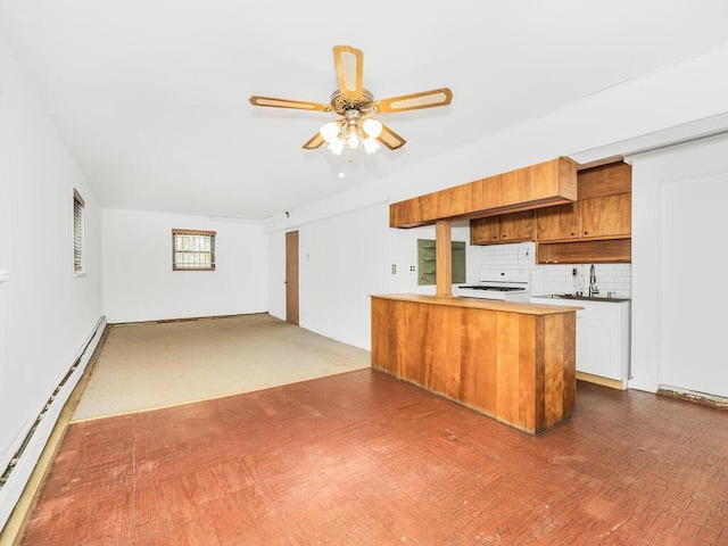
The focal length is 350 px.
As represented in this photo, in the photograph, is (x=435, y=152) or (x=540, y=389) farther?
(x=435, y=152)

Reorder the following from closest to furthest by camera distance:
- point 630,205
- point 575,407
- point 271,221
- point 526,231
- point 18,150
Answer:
1. point 18,150
2. point 575,407
3. point 630,205
4. point 526,231
5. point 271,221

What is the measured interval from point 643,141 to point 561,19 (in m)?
1.39

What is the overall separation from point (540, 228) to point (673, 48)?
2597 millimetres

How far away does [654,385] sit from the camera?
350 cm

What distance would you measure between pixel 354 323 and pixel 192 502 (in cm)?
395

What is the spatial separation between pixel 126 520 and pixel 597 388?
415 cm

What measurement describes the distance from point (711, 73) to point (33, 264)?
4.87 m

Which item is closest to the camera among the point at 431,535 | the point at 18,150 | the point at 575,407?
the point at 431,535

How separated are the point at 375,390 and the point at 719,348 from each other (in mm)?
3144

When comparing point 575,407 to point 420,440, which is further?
point 575,407

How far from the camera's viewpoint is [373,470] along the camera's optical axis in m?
2.22

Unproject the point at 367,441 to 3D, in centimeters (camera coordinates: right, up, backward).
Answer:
(3, -125, -260)

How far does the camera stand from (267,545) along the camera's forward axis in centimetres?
163

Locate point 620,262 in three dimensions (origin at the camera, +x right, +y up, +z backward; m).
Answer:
(3.06, 0.13, -4.18)

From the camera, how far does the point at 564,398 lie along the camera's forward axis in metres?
2.92

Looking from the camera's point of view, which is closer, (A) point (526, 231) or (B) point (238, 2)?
(B) point (238, 2)

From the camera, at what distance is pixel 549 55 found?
228cm

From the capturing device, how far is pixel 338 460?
2352mm

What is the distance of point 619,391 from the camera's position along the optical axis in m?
3.58

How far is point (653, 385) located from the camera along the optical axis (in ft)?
11.5

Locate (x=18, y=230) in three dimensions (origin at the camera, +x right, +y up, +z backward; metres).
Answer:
(-2.22, 0.27, -2.25)

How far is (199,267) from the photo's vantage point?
28.3 feet
